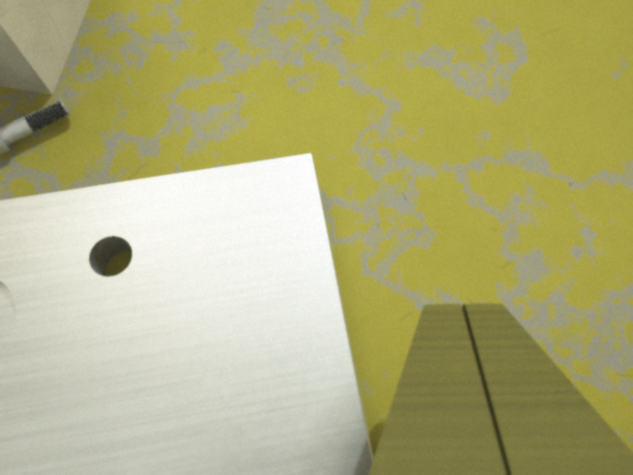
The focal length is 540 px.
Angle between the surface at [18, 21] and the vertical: 0°
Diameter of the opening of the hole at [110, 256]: 0.010 metres
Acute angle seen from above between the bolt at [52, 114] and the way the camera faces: 54°
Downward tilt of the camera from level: 70°
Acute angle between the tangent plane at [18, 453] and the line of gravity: 90°
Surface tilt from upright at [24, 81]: 0°
